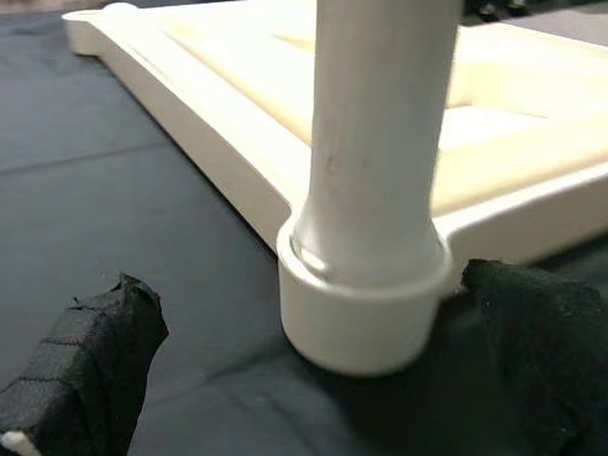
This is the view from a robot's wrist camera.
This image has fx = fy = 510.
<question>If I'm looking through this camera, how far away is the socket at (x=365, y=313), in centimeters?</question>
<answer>Maybe 12.9 cm.</answer>
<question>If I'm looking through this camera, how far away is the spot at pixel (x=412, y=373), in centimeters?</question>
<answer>Maybe 15.4 cm.</answer>
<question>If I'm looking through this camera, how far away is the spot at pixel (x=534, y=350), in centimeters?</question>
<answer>Maybe 8.1 cm.</answer>
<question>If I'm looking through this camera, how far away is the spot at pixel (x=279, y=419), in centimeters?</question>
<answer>Maybe 13.8 cm.</answer>
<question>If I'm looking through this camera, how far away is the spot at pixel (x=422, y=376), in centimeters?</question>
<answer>Maybe 15.3 cm.</answer>
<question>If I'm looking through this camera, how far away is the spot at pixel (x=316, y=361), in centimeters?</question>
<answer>Maybe 15.1 cm.</answer>
